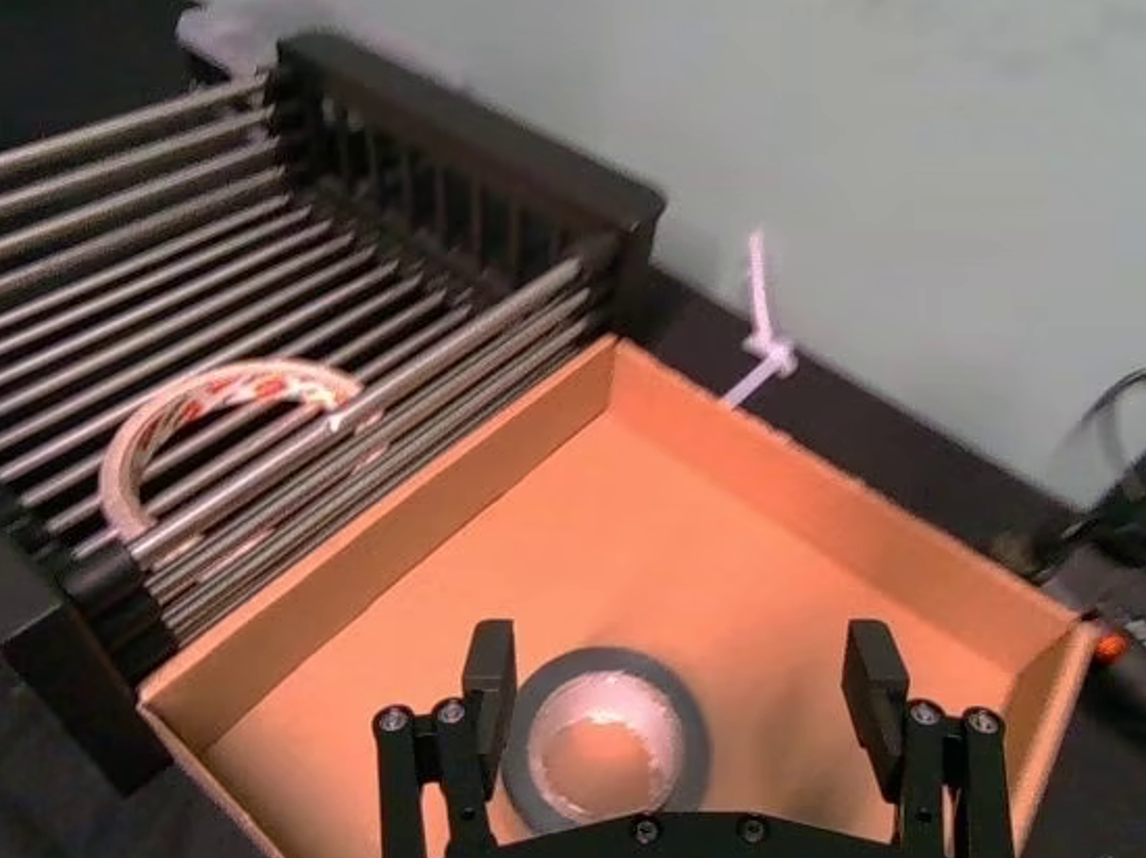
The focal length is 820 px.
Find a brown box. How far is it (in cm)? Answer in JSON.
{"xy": [621, 511], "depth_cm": 31.6}
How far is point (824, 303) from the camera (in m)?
0.39
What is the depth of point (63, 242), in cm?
35.4
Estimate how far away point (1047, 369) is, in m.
0.33
